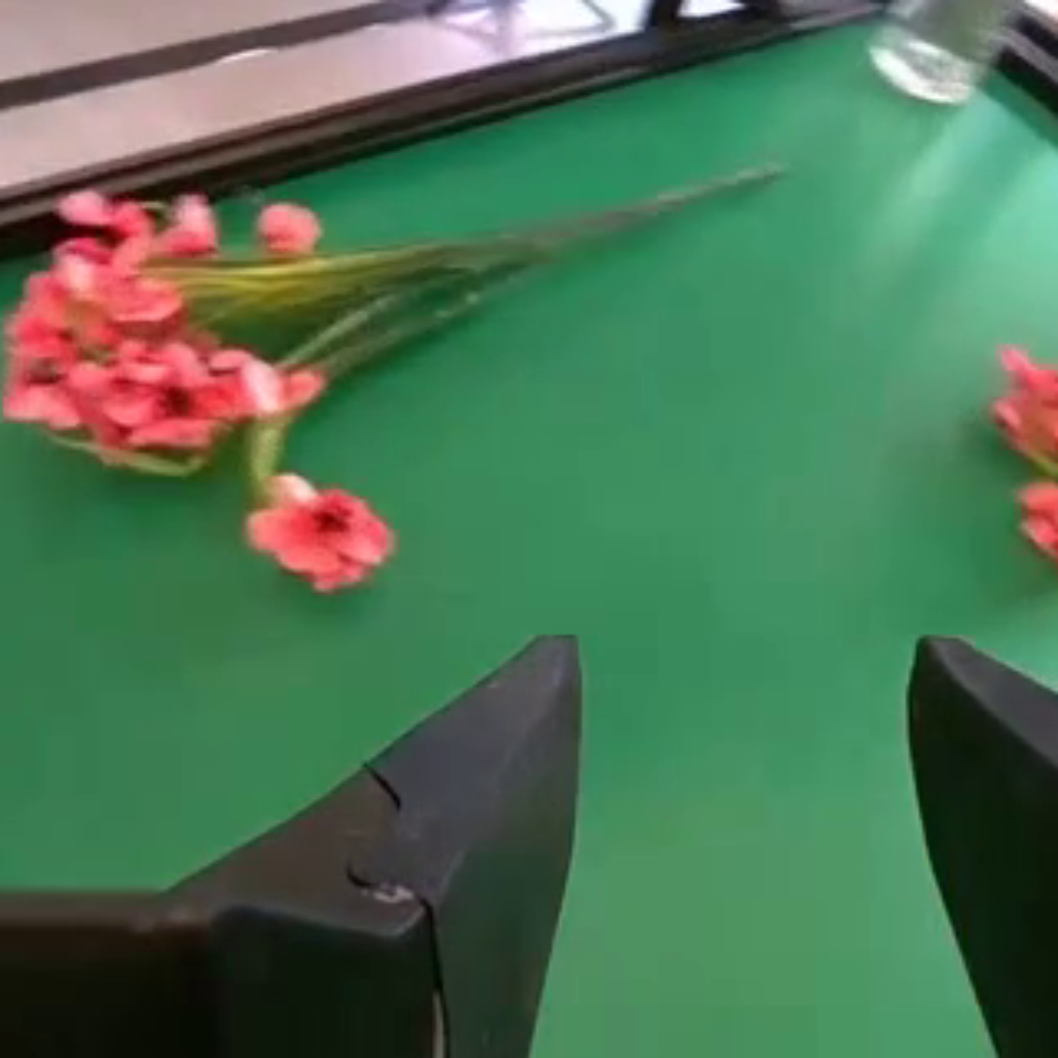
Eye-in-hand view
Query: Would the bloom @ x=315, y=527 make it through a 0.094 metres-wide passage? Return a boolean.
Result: True
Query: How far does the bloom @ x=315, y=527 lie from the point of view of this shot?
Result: I'd estimate 13.0 inches.
